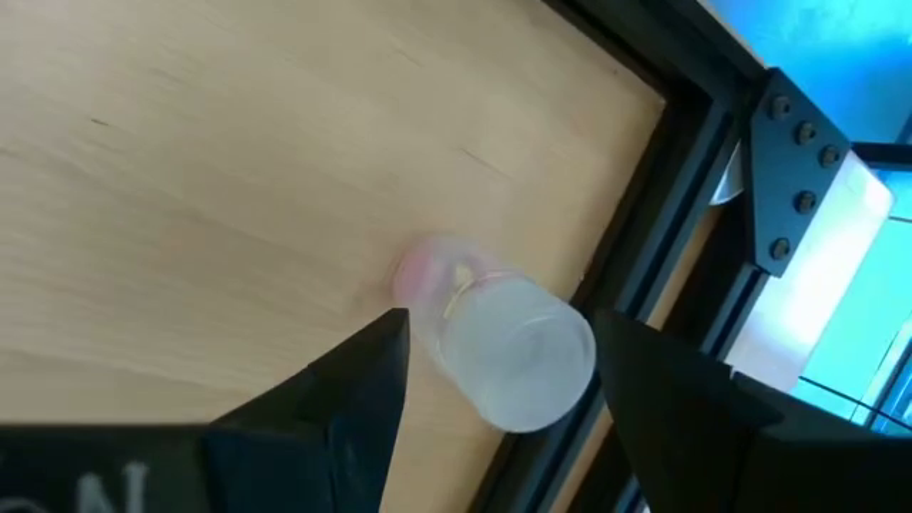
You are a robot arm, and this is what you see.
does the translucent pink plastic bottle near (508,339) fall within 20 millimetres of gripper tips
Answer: Yes
